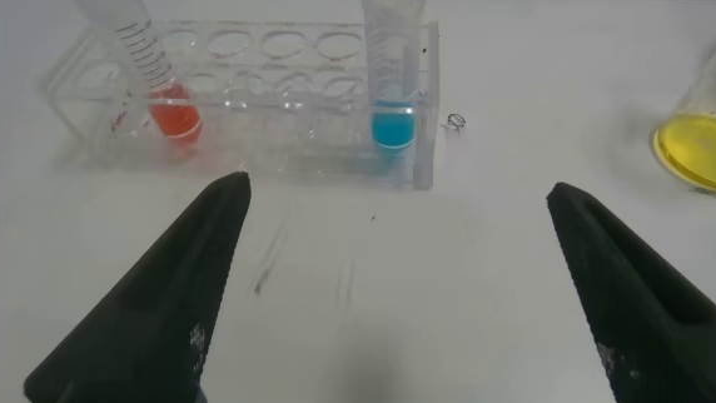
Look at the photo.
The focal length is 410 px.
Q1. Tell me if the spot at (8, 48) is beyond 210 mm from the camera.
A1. Yes.

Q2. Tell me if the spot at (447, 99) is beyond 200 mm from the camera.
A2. Yes.

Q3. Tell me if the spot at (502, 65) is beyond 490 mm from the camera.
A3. No.

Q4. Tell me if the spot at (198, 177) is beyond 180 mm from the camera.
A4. Yes.

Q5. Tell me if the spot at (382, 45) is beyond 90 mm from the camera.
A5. Yes.

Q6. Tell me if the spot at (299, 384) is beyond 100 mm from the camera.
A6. Yes.

